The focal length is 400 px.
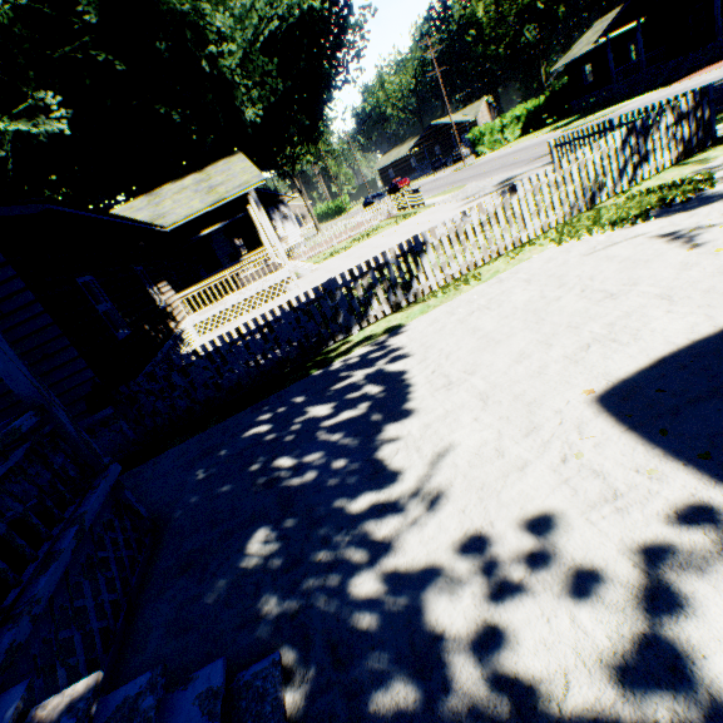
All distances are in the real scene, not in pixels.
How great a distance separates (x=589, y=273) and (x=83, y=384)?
904 centimetres

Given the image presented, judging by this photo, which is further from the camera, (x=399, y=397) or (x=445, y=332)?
(x=445, y=332)

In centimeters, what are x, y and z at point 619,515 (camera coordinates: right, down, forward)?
(174, 105, 275)

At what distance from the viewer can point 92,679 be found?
7.49 ft

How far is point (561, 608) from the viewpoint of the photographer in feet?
7.80

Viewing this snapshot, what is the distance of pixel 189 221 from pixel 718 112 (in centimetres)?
1845

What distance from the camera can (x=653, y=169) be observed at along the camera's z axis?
958 centimetres

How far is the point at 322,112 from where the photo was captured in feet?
84.5

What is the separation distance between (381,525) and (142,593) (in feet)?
8.83

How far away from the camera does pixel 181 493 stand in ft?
18.4

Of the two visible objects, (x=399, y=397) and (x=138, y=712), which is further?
(x=399, y=397)

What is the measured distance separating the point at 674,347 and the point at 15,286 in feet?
31.0

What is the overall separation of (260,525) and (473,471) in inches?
90.8

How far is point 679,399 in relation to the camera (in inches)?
136

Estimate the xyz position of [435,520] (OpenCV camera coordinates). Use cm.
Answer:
(61, 134, 333)

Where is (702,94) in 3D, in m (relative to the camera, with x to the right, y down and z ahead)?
(7.52, -5.88, 9.40)

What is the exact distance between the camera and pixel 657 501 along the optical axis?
8.97 ft

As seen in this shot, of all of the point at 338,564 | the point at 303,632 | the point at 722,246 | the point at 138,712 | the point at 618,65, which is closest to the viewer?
the point at 138,712

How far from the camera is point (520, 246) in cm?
911

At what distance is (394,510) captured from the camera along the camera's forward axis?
362cm

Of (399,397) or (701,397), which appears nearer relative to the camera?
(701,397)

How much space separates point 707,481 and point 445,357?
11.4 ft

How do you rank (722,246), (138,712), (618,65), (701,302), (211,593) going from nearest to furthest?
(138,712) < (211,593) < (701,302) < (722,246) < (618,65)
